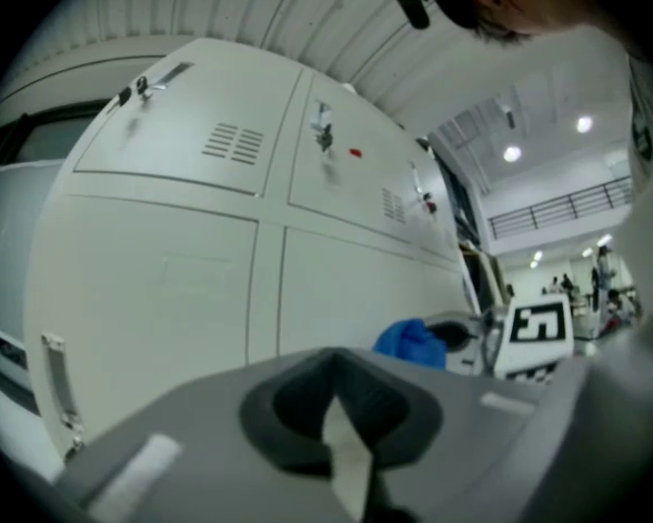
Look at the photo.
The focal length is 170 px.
For pixel (204, 187) versus pixel (334, 121), closer to the camera is pixel (204, 187).
The range from the camera to pixel (412, 192) is 37.0 cm.
Looking at pixel (364, 164) and pixel (199, 151), the one further back is pixel (364, 164).
In the real scene, pixel (334, 121) and pixel (364, 164) are separated by 11.1 cm, point to point.
From pixel (204, 187) to pixel (327, 247) it is 15.8 cm.
Judging by eye, pixel (235, 138) is 17.4 cm from the camera.
The Euclidean distance from pixel (235, 138) to pixel (199, 151) measures 5.1 cm.
Pixel (327, 247) sits 21.2 cm from the camera.
